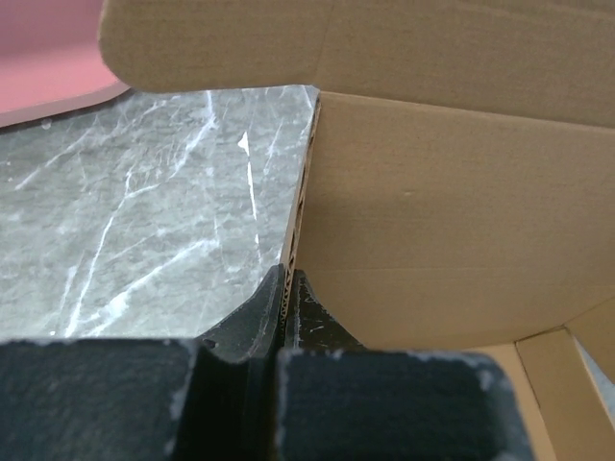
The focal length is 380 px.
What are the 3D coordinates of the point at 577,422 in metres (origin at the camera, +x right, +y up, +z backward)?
(0.203, -0.142, -0.279)

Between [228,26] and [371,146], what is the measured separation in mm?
60

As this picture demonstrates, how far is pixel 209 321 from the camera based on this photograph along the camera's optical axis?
298 millimetres

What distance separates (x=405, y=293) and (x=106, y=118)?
315 millimetres

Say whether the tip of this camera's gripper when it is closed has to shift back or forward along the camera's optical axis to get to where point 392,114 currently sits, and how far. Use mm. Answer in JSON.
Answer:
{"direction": "back", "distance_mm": 34}

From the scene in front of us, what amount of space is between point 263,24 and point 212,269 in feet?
0.837

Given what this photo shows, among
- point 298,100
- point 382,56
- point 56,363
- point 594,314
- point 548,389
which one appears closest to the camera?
point 56,363

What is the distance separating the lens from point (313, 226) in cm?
15.3

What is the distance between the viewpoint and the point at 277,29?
8.6cm

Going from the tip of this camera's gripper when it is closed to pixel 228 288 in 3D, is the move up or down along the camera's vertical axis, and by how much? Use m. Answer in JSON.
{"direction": "down", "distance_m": 0.029}

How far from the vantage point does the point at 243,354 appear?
0.070m

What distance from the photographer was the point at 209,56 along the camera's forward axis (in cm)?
8.4

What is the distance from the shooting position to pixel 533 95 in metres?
0.119

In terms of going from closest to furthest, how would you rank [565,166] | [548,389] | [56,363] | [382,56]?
[56,363]
[382,56]
[565,166]
[548,389]

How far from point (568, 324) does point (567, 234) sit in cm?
13.9

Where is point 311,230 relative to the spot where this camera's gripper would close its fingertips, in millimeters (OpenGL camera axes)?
(8, 18, -6)

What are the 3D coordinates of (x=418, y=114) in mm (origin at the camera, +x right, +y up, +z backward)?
(35, 37, -117)

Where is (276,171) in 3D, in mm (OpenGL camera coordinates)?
(-30, 61, -373)

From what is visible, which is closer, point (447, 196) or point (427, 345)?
point (447, 196)

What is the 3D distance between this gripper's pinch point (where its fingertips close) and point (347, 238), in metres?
0.032

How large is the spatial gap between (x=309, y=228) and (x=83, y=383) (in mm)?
124

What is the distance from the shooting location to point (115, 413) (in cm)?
3.0

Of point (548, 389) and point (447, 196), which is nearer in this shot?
point (447, 196)

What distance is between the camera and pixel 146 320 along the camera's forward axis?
288mm

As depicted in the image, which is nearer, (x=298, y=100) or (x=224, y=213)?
(x=224, y=213)

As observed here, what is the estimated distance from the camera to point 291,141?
393 millimetres

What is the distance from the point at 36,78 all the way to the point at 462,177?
359 millimetres
